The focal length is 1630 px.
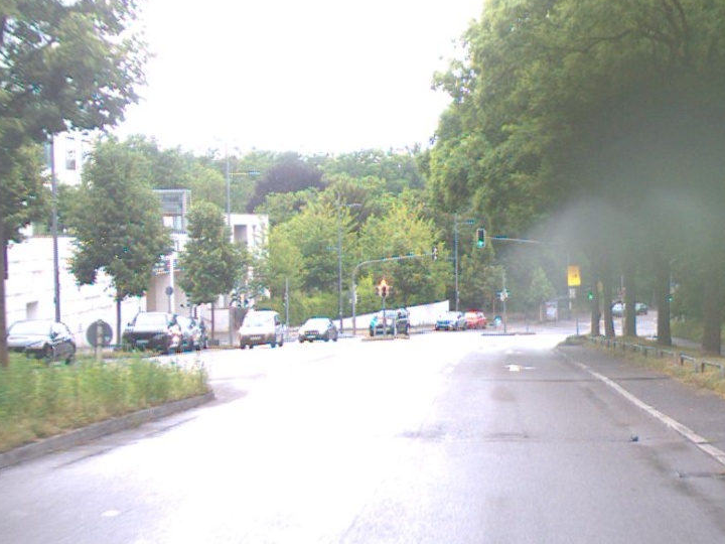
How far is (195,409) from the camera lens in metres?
24.0

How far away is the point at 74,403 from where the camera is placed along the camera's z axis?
1893 centimetres

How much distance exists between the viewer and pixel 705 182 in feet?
124

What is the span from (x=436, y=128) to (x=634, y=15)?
23.6 m

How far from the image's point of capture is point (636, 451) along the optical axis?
1671 centimetres

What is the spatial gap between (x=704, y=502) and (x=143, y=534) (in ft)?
13.8

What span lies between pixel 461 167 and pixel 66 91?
26.2m

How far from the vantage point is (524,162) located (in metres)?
43.7

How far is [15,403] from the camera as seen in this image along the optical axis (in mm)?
17240

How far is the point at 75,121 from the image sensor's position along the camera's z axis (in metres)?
19.8

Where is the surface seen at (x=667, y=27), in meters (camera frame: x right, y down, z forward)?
(4.98, -3.81, 26.34)

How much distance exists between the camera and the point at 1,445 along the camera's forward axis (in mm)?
15521

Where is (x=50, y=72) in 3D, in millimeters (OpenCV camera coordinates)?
(-3572, -2197, 19275)

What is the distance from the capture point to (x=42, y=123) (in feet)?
61.1

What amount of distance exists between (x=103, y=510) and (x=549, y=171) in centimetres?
2584

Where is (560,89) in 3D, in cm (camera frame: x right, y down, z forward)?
(438, -386, 3579)
